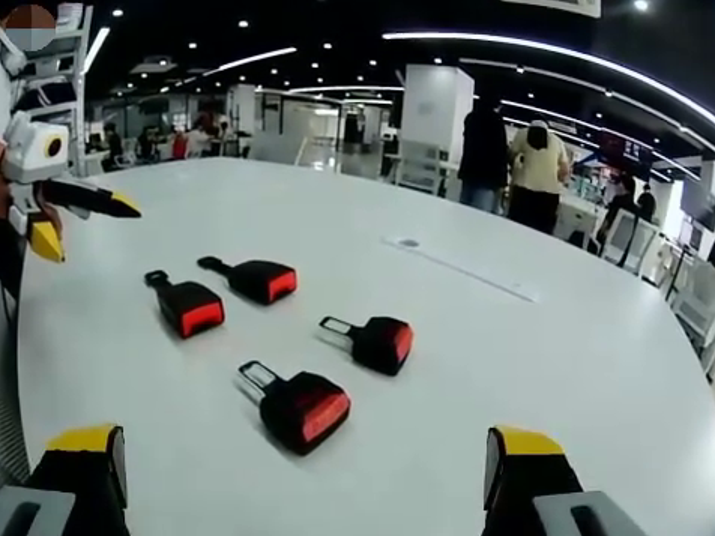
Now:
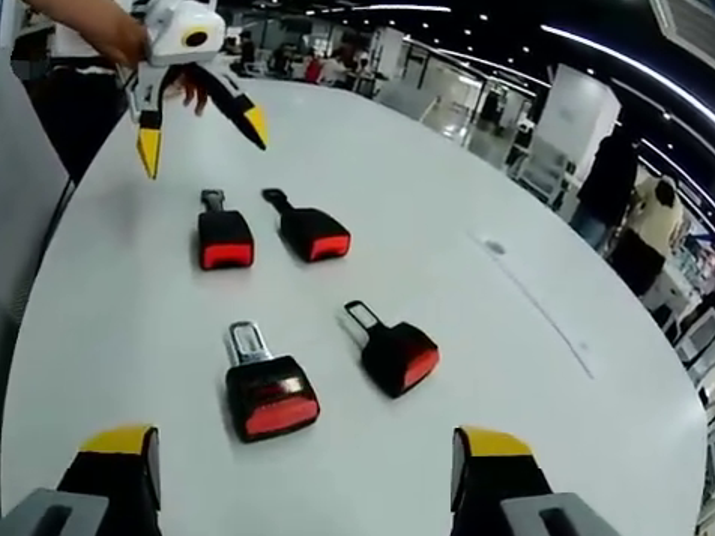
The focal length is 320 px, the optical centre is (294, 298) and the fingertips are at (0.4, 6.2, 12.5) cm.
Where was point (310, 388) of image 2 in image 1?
[336, 386]
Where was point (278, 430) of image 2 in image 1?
[326, 429]
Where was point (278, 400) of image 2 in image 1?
[317, 401]
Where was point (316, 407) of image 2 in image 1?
[347, 399]
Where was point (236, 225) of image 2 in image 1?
[197, 291]
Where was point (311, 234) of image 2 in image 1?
[264, 279]
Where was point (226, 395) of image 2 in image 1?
[264, 426]
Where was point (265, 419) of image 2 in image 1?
[315, 423]
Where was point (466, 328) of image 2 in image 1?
[418, 308]
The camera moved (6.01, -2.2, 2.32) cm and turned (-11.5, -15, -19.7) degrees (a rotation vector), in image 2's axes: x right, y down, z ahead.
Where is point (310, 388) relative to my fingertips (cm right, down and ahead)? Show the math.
Same point in image 1: (336, 386)
Lens distortion: small
Without the rotation = (336, 386) rotated by (11.5, 15, 19.7) degrees = (399, 347)
Parallax in x = 399 - 310 = 89 px
Pixels from centre = 399 - 294 = 105 px
Depth = (focal length × move right - pixels from centre × move ahead) / parallax = (320 × 6.01 - 105 × 2.32) / 89 = (1923.2 - 243.6) / 89 = 1679.6 / 89 = 18.9 cm
Right of the camera ≈ 0.9 cm
Down from the camera ≈ 5.5 cm
From the fingertips = (right, down, depth) - fingertips = (0.9, 5.5, 18.9) - (0.4, 6.2, 12.5) = (0.5, -0.7, 6.4) cm
If I closed now, would that point be between the fingertips? no
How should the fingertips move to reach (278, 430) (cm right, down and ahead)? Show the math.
Same point in image 1: (326, 429)
Lens distortion: small
Without the rotation = (326, 429) rotated by (11.5, 15, 19.7) degrees = (373, 381)
Parallax in x = 373 - 278 = 95 px
Pixels from centre = 373 - 294 = 79 px
Depth = (focal length × move right - pixels from centre × move ahead) / parallax = (320 × 6.01 - 79 × 2.32) / 95 = (1923.2 - 183.28) / 95 = 1739.92 / 95 = 18.3 cm
Right of the camera ≈ -1.0 cm
Down from the camera ≈ 8.0 cm
From the fingertips = (right, down, depth) - fingertips = (-1.0, 8.0, 18.3) - (0.4, 6.2, 12.5) = (-1.4, 1.8, 5.8) cm
If I closed now, would that point be between the fingertips? no
